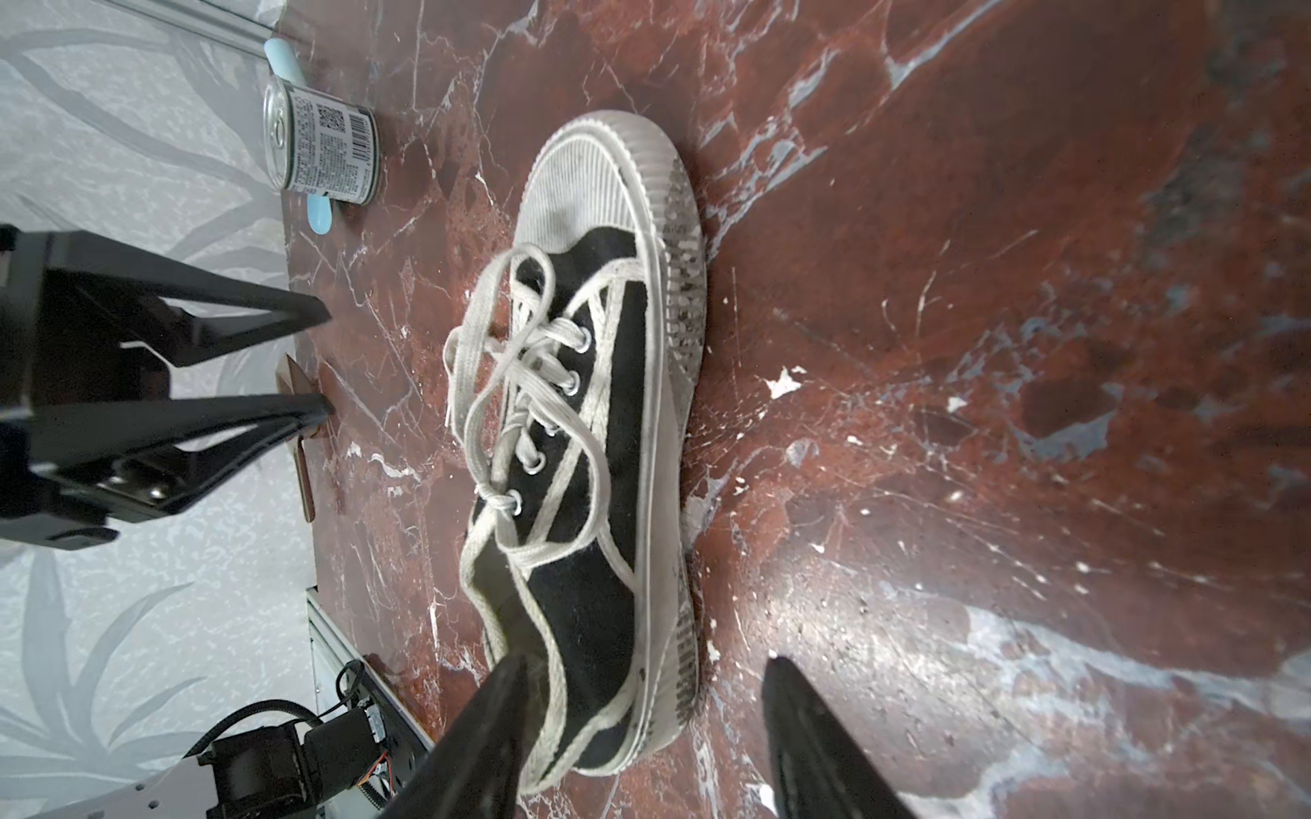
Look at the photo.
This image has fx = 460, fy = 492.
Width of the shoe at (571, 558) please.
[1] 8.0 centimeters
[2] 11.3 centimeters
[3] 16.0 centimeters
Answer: [1] 8.0 centimeters
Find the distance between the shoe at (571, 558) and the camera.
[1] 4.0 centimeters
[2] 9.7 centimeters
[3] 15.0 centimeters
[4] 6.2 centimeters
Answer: [3] 15.0 centimeters
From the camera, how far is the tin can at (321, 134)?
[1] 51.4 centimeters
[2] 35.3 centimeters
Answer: [2] 35.3 centimeters
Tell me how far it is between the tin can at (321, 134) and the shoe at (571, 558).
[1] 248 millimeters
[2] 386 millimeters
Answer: [2] 386 millimeters
